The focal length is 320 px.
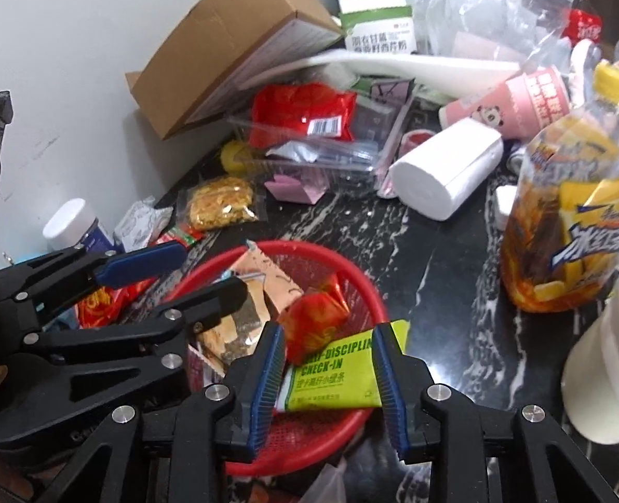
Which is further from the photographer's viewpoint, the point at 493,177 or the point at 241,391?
the point at 493,177

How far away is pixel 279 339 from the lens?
10.7cm

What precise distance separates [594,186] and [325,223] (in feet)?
0.88

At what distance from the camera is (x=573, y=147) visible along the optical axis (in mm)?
132

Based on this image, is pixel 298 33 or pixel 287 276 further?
pixel 298 33

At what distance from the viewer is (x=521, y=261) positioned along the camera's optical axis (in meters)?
0.20

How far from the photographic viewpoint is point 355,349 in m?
0.18

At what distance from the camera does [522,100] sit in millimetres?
286

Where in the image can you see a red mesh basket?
(366, 288)

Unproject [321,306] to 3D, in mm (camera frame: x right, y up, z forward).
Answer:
(7, -35, 199)

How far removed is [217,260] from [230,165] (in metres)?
0.20

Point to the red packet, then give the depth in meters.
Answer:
[314,324], 0.194 meters

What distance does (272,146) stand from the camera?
39.3 cm

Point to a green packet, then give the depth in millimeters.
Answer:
(335,376), 179 millimeters

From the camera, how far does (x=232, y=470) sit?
145 millimetres

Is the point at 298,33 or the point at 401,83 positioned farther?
the point at 401,83

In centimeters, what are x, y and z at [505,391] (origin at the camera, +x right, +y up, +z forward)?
(14.4, -10.6, 18.9)

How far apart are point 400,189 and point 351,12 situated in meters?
0.35

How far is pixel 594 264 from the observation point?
6.22 inches

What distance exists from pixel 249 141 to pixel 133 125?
203mm
